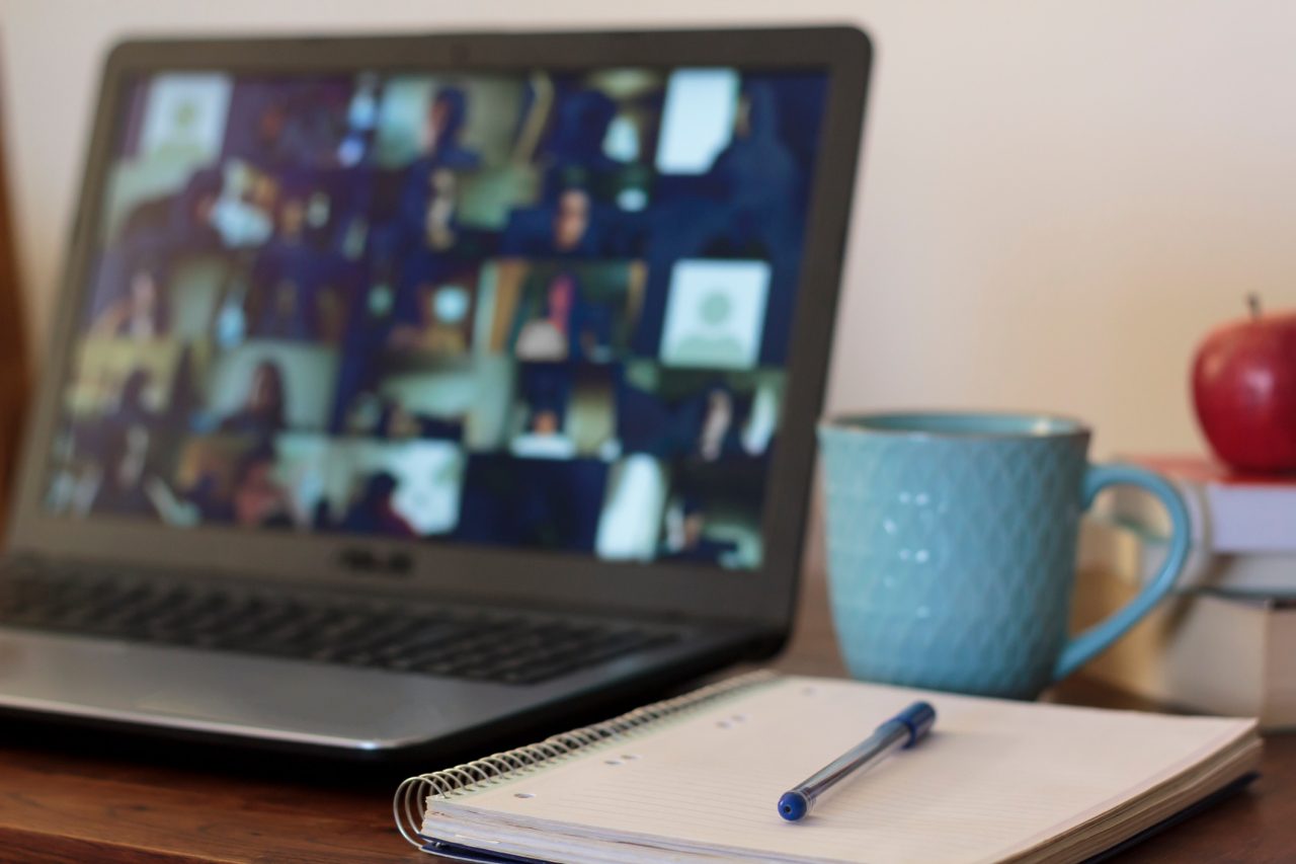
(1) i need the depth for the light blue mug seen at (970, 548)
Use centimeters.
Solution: About 74.3 centimeters from the camera.
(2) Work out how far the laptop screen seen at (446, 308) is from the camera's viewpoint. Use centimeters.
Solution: It's about 92.4 centimeters away.
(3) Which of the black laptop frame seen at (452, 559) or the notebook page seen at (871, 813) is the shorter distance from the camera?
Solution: It's the notebook page.
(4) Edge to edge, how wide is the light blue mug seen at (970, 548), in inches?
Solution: 4.9 inches wide.
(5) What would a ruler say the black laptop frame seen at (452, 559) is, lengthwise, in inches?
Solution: 14.0 inches.
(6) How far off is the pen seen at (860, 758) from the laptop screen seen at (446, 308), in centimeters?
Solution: Close to 37.1 centimeters.
